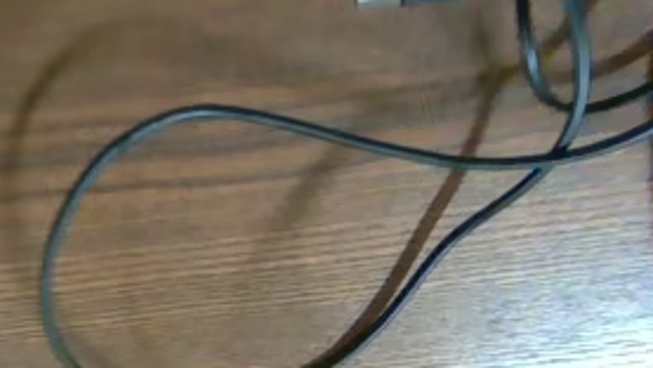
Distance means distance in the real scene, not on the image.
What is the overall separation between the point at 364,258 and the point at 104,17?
0.107 metres

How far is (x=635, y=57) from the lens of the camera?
0.777 ft

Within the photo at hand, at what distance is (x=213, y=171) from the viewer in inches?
9.11

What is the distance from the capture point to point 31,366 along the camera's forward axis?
237 millimetres

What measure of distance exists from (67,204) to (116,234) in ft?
0.059

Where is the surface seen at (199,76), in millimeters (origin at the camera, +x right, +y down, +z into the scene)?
(-38, -32, 226)

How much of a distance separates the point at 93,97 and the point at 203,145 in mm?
37

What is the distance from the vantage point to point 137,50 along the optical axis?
22.3 centimetres

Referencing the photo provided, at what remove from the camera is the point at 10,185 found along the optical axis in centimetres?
22.6

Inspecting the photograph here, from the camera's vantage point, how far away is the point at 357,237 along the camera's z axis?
0.783 ft

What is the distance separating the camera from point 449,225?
241 mm

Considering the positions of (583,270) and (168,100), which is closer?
(168,100)

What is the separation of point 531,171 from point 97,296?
13.7 cm

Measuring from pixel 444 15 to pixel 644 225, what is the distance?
86 mm

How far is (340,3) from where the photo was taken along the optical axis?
0.227 m

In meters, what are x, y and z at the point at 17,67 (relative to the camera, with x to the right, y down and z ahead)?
(-0.094, -0.036, 0.220)

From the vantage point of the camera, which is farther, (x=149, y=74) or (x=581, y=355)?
(x=581, y=355)

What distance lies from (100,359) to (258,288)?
0.056 meters

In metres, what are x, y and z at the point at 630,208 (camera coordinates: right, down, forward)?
(0.088, 0.007, 0.244)

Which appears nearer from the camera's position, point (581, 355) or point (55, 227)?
point (55, 227)

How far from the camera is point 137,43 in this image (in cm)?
22.3
